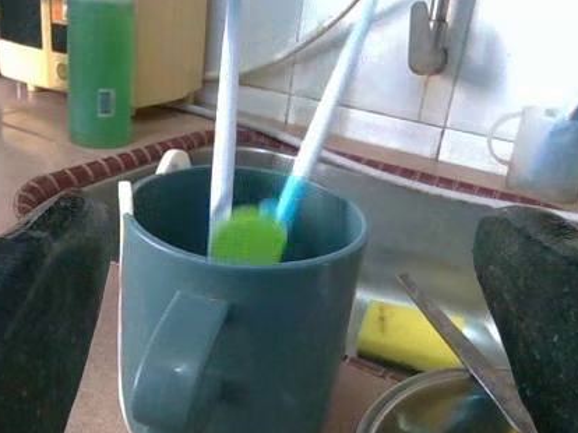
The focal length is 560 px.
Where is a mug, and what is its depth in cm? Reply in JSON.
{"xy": [232, 348], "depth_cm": 15.0}
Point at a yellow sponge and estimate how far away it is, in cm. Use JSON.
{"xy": [397, 334], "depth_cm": 52.9}
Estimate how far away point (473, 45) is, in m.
0.59
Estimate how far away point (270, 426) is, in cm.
16.8
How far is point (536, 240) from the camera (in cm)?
8.1
